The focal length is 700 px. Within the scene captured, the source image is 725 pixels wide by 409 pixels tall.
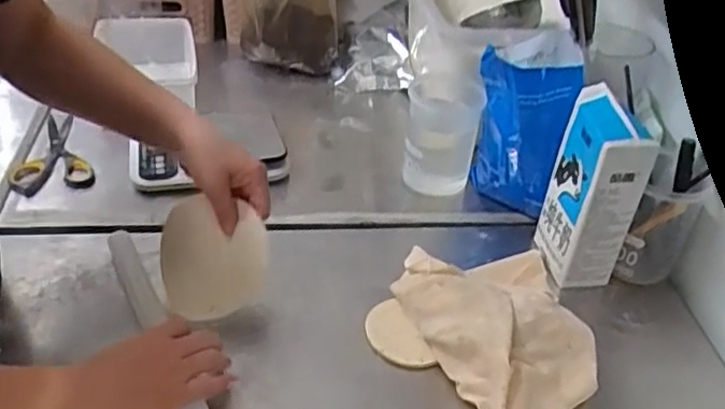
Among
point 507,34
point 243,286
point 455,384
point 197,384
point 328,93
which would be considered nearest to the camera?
point 197,384

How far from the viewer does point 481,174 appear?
90.5cm

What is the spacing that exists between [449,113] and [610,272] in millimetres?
270

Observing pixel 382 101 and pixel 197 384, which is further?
pixel 382 101

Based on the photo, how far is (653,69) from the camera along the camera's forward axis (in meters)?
0.836

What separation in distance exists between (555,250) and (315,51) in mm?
529

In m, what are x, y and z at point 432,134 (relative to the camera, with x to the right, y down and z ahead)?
(0.089, -0.089, 0.883)

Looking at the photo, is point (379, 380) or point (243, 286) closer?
point (379, 380)

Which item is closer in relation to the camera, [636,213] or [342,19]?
[636,213]

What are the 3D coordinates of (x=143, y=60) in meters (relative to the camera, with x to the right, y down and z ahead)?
(-0.351, -0.230, 1.114)

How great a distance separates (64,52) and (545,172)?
21.54 inches

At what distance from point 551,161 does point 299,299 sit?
1.106 feet

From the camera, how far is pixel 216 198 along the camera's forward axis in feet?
2.254

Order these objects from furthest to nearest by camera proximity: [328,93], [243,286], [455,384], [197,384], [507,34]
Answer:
[328,93] > [507,34] > [243,286] > [455,384] > [197,384]

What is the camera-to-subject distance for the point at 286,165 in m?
0.910

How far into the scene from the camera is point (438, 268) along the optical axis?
0.741 m

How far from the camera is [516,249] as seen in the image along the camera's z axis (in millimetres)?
837

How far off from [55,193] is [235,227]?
0.999 ft

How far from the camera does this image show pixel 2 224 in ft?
2.749

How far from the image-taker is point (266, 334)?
740 millimetres

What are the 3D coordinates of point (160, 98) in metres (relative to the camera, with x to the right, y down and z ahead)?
(-0.202, -0.106, 0.698)

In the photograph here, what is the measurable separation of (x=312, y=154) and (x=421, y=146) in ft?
0.618

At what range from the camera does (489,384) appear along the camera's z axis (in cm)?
64.2
